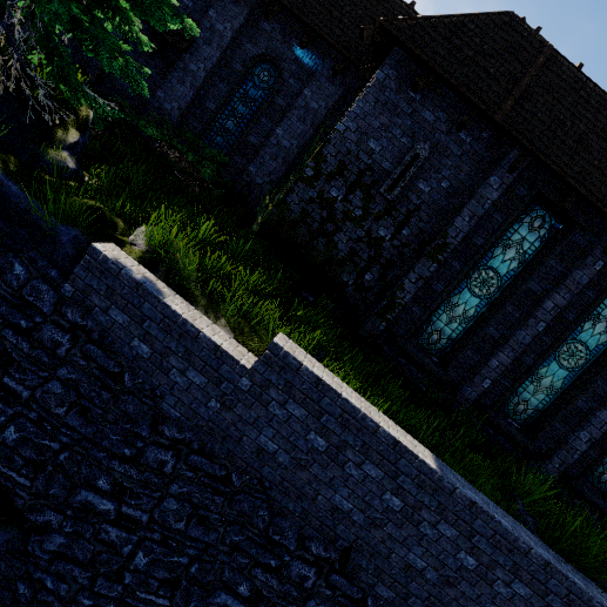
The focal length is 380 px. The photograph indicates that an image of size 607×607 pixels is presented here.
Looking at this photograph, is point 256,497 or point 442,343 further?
point 442,343

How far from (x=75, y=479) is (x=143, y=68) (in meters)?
8.12

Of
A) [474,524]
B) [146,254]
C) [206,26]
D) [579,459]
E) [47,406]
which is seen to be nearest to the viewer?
[474,524]

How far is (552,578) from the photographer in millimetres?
5598

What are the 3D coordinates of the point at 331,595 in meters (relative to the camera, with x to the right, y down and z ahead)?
(0.47, 4.68, 6.08)

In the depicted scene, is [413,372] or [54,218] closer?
[54,218]

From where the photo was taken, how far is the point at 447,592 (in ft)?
19.4

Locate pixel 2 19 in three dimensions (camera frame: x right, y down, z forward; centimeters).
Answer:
(-479, -457, 632)

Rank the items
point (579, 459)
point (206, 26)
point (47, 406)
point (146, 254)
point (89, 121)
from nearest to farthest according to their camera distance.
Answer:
point (47, 406)
point (146, 254)
point (89, 121)
point (579, 459)
point (206, 26)

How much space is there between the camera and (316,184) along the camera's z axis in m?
9.63

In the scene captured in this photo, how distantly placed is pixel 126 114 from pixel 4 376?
29.4ft

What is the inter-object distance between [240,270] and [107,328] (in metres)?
2.49

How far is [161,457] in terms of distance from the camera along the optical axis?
607 cm

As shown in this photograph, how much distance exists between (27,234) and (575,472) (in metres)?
13.3

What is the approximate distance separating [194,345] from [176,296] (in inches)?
36.3

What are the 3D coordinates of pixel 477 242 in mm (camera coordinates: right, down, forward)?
(4353, -1527, 9045)

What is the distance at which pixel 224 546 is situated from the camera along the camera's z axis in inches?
242

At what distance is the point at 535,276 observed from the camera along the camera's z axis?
8.85 meters

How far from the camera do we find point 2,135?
7.26 meters

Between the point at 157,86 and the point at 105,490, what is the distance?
12282mm

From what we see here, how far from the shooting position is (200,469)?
6.07 metres

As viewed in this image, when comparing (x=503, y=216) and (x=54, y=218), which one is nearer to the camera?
(x=54, y=218)

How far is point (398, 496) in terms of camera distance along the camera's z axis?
576 centimetres
